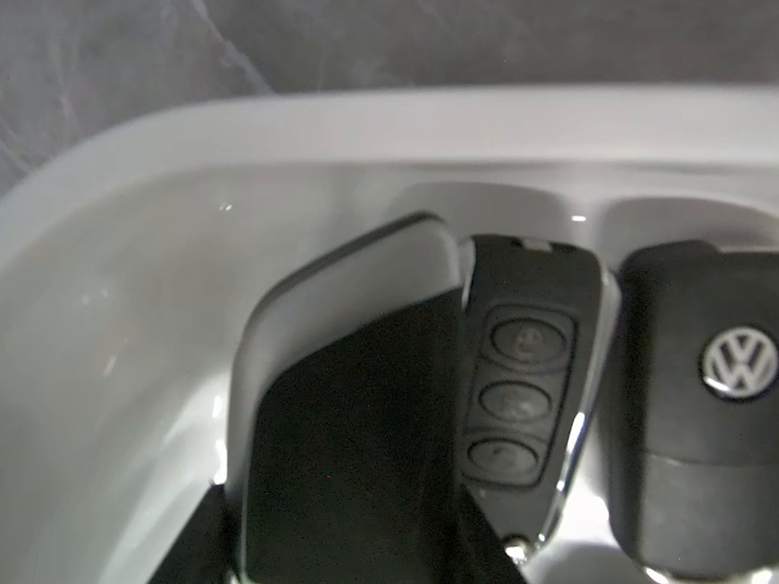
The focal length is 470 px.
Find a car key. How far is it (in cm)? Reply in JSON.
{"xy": [716, 396], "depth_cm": 8.9}
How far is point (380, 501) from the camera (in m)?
0.07
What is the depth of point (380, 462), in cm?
7.4
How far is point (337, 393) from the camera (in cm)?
7.3
